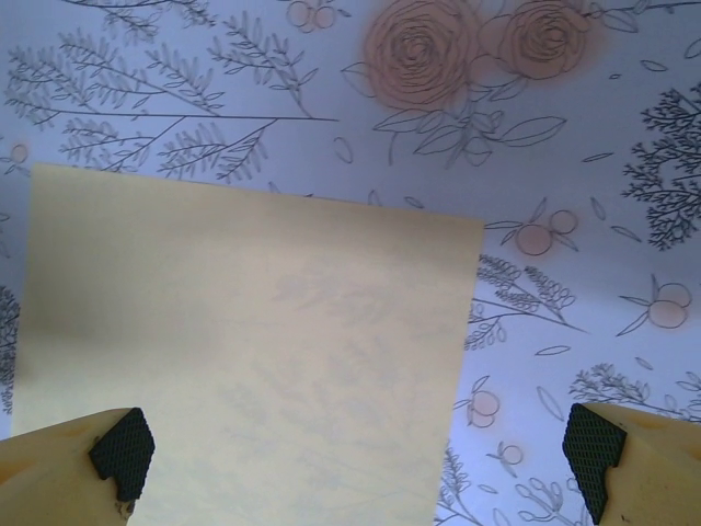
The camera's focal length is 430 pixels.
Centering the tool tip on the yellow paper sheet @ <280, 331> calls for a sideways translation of 2.9 cm left.
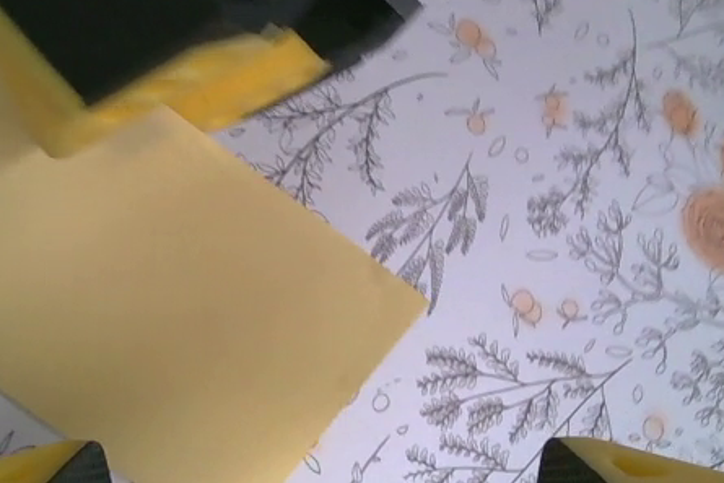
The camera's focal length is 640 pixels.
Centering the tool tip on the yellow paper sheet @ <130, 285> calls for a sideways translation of 5.8 cm left.
